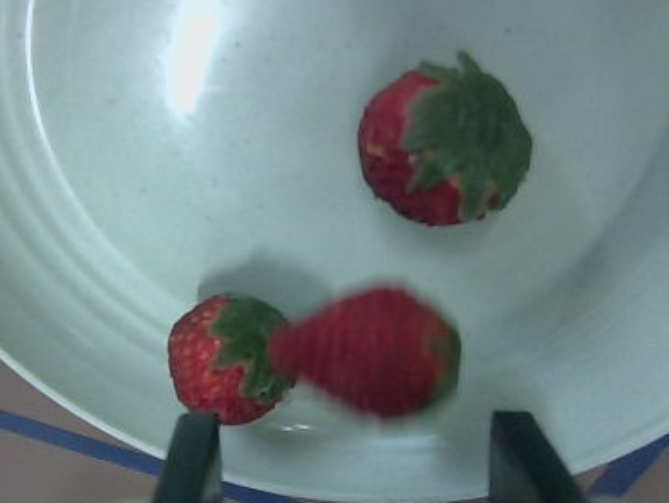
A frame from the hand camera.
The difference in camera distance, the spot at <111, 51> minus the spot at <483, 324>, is -31 mm.
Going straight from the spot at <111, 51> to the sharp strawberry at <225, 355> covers 72 mm.
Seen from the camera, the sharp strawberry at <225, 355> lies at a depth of 195 mm.
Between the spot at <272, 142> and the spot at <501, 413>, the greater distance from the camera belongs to the spot at <272, 142>.
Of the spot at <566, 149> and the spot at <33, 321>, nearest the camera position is the spot at <566, 149>.
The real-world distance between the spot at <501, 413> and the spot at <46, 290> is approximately 117 mm.
